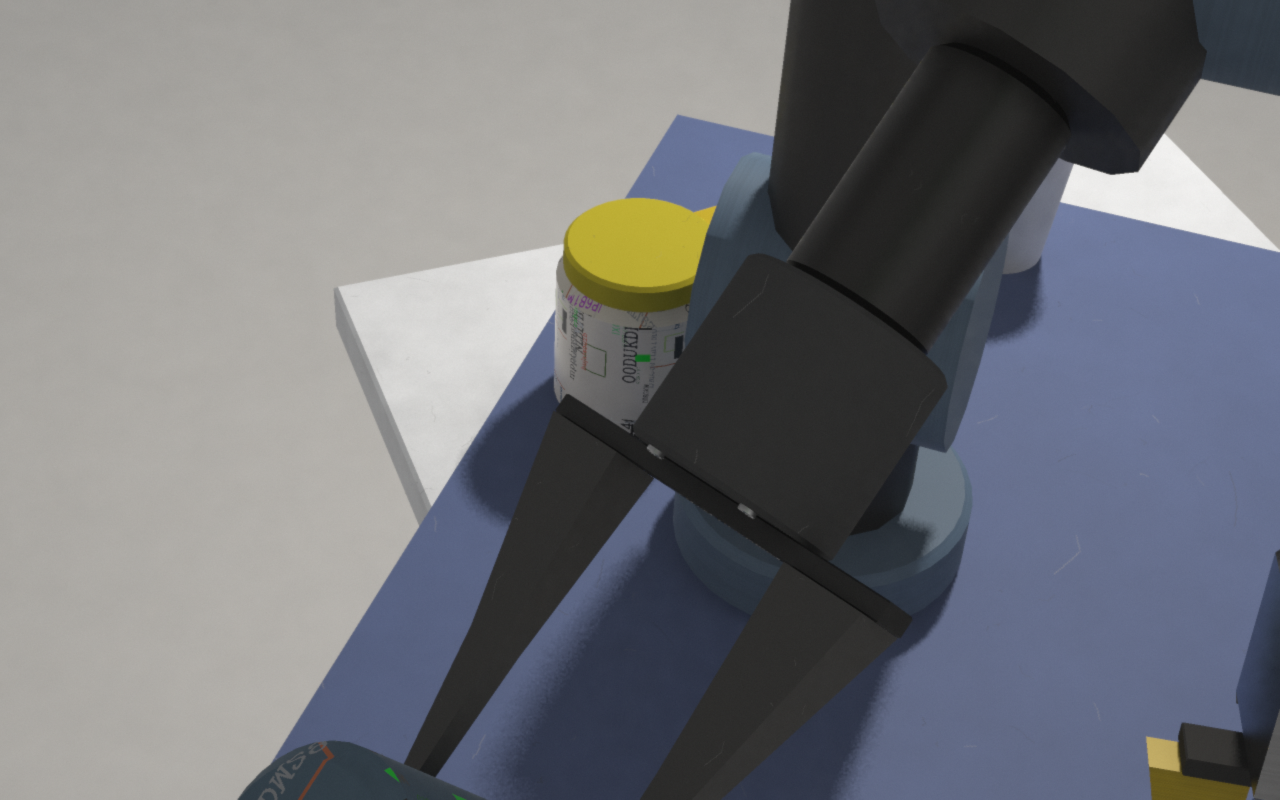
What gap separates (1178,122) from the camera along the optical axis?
282.4cm

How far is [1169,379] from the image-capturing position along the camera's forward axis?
106.3cm

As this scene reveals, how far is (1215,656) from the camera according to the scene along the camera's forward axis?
3.015 ft

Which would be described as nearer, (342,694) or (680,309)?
(342,694)

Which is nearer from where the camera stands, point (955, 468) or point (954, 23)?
point (954, 23)

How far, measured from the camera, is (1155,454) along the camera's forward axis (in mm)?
1019

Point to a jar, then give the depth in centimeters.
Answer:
[624,303], 95.3 centimeters

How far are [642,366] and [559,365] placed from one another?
52 millimetres

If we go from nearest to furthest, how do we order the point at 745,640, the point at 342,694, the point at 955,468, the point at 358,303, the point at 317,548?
the point at 745,640 → the point at 342,694 → the point at 955,468 → the point at 358,303 → the point at 317,548

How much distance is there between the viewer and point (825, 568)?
0.490 metres

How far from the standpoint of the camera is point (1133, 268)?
1.133 m

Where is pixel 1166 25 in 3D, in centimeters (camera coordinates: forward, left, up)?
(49.4, -12.5, 8.9)

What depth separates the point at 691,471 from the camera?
51.2cm

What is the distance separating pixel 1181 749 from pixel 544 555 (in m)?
0.193

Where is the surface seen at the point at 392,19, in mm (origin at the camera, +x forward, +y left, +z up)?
(2942, 351, 539)

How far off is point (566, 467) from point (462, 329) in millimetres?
535

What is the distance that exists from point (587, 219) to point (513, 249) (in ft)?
5.148

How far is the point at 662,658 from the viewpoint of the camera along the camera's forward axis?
0.904 metres
